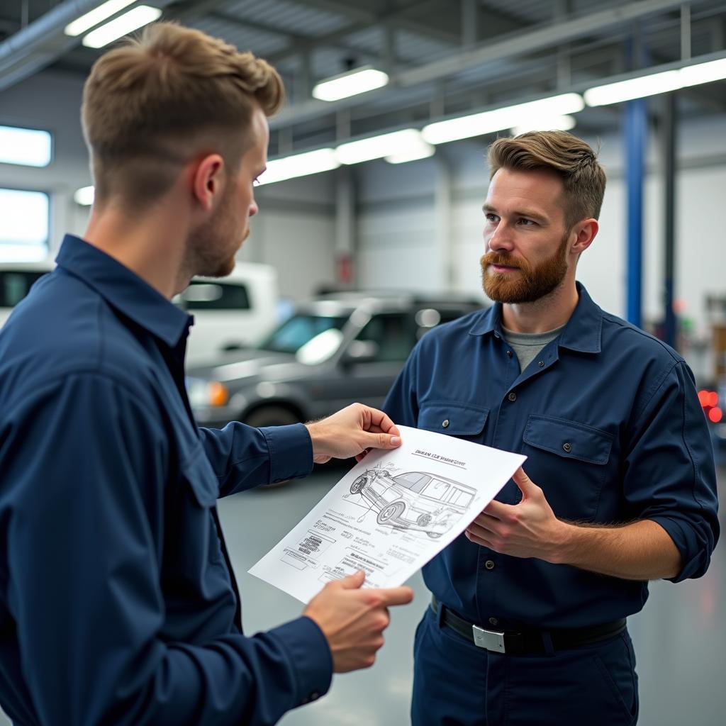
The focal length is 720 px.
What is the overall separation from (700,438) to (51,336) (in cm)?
132

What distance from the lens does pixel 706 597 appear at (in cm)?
408

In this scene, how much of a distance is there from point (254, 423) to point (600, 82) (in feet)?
13.9

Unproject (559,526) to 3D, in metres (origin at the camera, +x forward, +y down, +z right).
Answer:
(1.39, 0.32, 0.38)

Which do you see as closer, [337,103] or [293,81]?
[337,103]

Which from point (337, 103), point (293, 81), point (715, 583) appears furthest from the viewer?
point (293, 81)

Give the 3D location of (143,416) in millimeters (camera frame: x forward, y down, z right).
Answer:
(903, 67, -275)

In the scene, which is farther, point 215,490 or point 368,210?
point 368,210

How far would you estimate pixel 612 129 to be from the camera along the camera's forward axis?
14039mm

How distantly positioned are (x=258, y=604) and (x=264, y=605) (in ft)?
0.12

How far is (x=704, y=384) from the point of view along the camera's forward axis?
1187 centimetres

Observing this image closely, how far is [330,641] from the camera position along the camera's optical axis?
1023 mm

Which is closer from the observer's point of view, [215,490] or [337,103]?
[215,490]

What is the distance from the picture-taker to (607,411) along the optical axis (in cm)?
158

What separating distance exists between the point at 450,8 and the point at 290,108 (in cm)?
248

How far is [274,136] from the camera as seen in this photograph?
14844 mm

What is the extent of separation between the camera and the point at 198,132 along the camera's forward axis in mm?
1015

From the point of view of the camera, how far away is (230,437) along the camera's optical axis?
60.3 inches

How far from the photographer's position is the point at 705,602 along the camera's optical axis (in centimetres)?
400

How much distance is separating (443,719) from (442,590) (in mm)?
286

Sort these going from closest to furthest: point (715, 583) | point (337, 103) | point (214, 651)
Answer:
point (214, 651) < point (715, 583) < point (337, 103)

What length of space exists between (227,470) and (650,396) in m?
0.92

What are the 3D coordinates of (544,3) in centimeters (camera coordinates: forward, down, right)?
(951, -473, 240)
